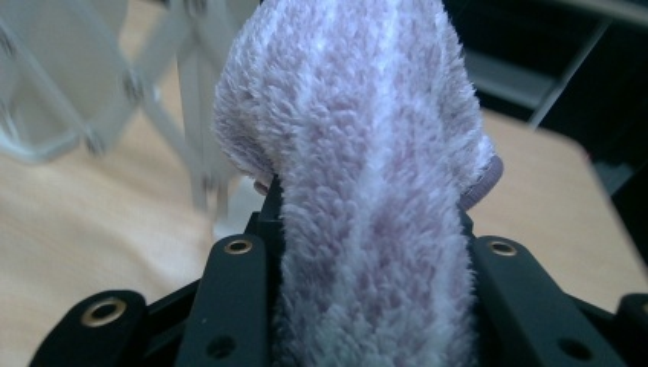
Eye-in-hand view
In this image, the depth of the surface at x=482, y=308 is roughly 6.7 centimeters.
In this image, the depth of the surface at x=531, y=81 is roughly 161.0 centimeters.
In this image, the depth of the fluffy striped sock at x=367, y=176 is roughly 6.8 centimeters.
In this image, the depth of the surface at x=605, y=92 is roughly 153.9 centimeters.
In this image, the depth of the surface at x=619, y=121 is roughly 163.9 centimeters.
In this image, the depth of the surface at x=338, y=94 is roughly 7.5 centimeters.
The surface at x=497, y=346 is at a depth of 6.2 centimeters.
